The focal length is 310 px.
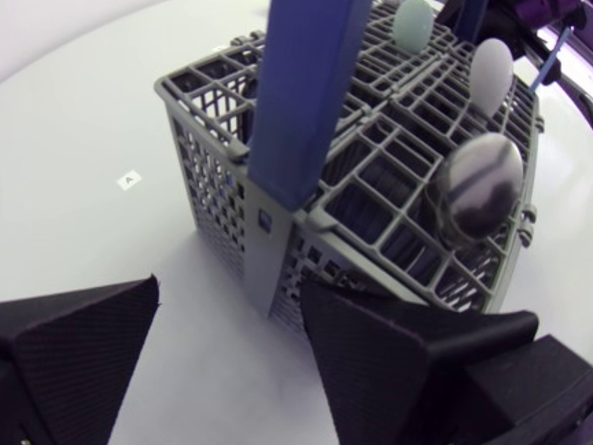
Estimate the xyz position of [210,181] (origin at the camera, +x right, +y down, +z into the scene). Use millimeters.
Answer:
(-35, -17, 123)

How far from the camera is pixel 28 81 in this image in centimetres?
28.6

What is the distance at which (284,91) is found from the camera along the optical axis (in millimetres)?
65

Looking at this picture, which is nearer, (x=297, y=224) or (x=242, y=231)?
(x=297, y=224)

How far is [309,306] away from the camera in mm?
100

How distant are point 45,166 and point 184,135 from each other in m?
0.215

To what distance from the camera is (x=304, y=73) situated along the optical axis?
60 mm

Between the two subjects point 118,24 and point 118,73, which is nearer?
point 118,73

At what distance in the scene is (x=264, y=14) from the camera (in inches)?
17.15

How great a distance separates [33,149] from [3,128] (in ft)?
0.300

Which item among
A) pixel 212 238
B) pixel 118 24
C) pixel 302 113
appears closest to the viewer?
pixel 302 113

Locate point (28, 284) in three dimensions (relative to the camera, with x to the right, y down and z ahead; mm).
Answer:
(-190, 50, 160)

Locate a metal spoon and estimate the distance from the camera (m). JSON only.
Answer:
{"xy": [478, 187], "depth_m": 0.081}

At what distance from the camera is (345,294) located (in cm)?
8.2

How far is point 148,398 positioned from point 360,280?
14.5 cm

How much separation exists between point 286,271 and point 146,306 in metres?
0.053

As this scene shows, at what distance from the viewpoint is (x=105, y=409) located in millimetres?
62

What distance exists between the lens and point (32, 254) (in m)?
0.172

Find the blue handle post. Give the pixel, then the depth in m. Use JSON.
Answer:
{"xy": [299, 106], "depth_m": 0.066}
